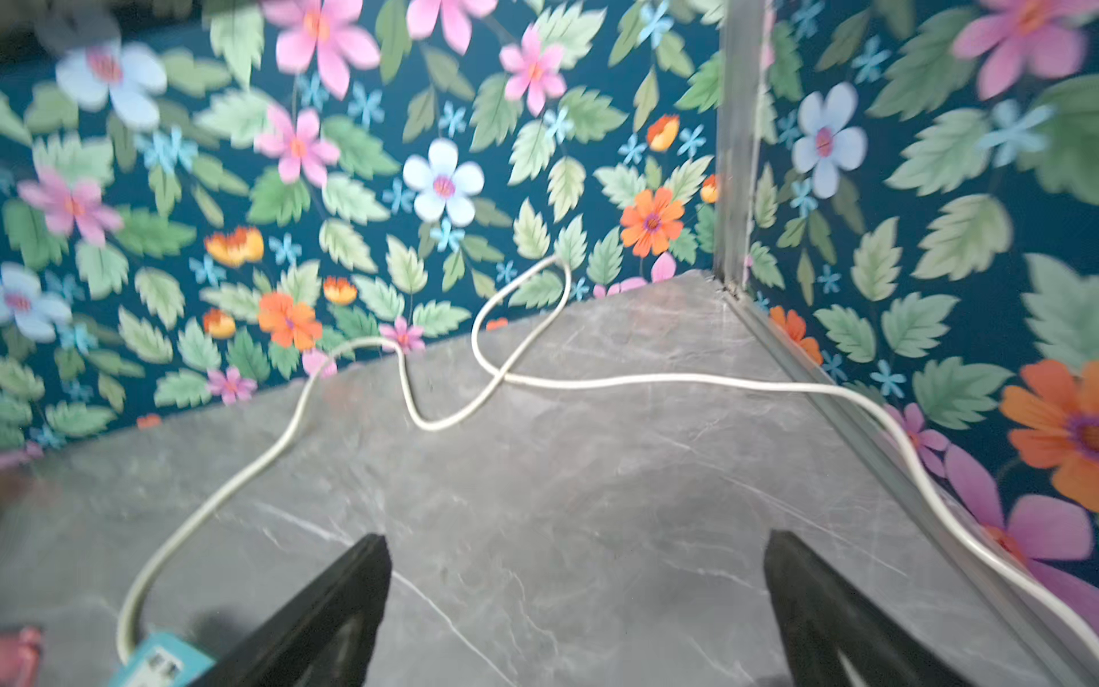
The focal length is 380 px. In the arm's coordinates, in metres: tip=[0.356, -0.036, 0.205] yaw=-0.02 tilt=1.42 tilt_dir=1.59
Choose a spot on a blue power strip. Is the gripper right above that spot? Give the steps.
Blue power strip: pixel (166, 664)
Spot straight below the gripper: below the picture
Gap right in the picture: about -0.304 m
Gap up in the picture: about 0.038 m
Picture right, in the arm's axes = (cos(yaw), sin(yaw)) = (cos(-0.02), sin(-0.02)) = (1.000, -0.020)
Picture up, in the arm's axes = (-sin(yaw), cos(yaw)) = (0.020, 1.000)
Move = gap right * picture right + gap up * picture up = -0.304 * (1.000, -0.020) + 0.038 * (0.020, 1.000) = (-0.303, 0.044) m
Goal = tip + move = (0.356, -0.036) + (-0.303, 0.044) = (0.053, 0.008) m
Distance to move = sqrt((-0.303)^2 + 0.044^2) = 0.306 m
Lined up (within 0.02 m)? 0.306 >= 0.02, so no
